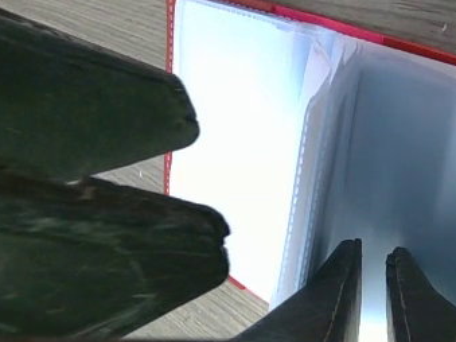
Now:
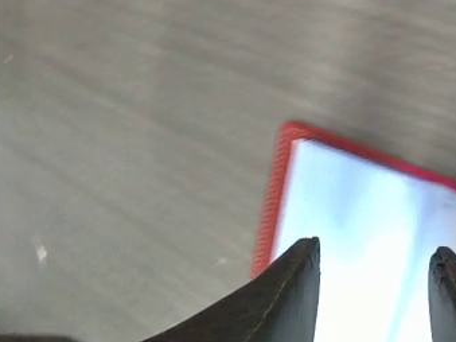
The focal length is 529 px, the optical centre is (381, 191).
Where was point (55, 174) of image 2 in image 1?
hidden
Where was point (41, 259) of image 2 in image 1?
hidden
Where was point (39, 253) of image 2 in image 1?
hidden
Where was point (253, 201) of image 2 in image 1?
hidden
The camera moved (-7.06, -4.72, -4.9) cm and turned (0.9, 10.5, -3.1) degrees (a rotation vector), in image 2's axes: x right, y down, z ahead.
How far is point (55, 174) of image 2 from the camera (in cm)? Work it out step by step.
Match in image 1: hidden, so can't triangulate
Depth by eye: about 32.2 cm
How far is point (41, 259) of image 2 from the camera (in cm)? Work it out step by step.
Match in image 1: hidden, so can't triangulate
Depth by eye: about 34.8 cm
